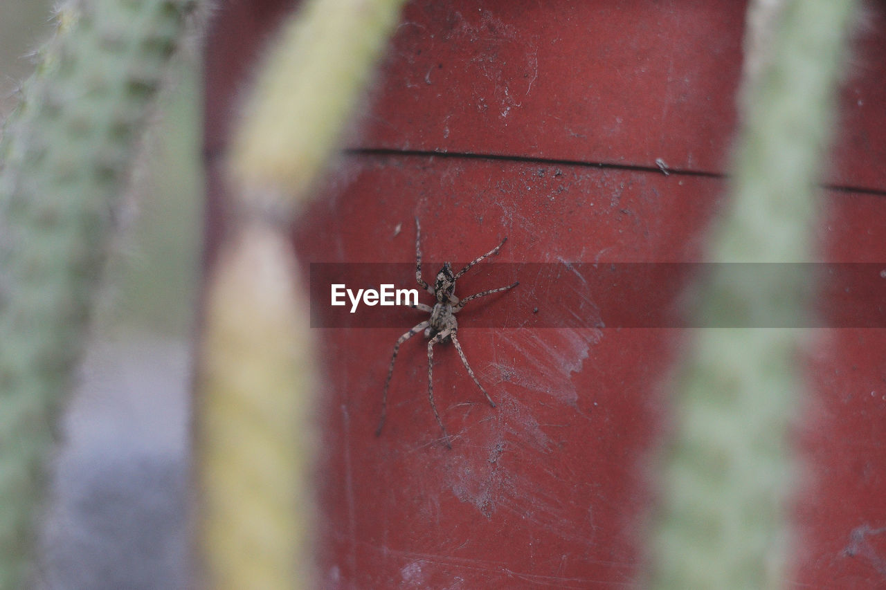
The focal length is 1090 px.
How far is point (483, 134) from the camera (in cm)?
13.6
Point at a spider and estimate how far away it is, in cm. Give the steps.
Location: (439, 324)
Opposite edges: (377, 435), (502, 240)
Span in the image = √((502 − 377)² + (435 − 240)²) = 232 px
Actual span ≈ 3.1 cm
Distance from the camera = focal length × actual span ÷ span in the image = 1090 × 3.1 ÷ 232 = 14.6 cm
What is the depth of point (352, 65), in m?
0.14
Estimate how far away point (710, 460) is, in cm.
9.2
